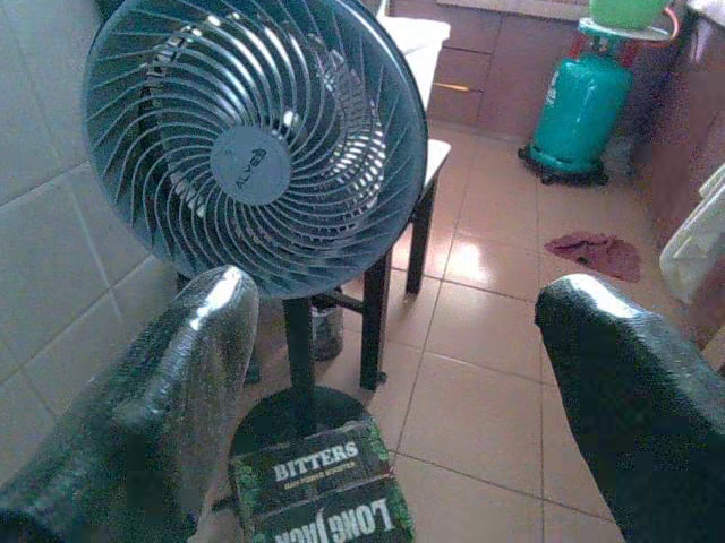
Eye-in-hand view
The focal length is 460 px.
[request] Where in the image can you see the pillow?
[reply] Not in view
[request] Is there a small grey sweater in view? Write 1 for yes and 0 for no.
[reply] 0
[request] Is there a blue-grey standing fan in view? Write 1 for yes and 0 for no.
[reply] 1
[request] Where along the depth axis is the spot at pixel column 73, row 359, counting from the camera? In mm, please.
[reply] 703
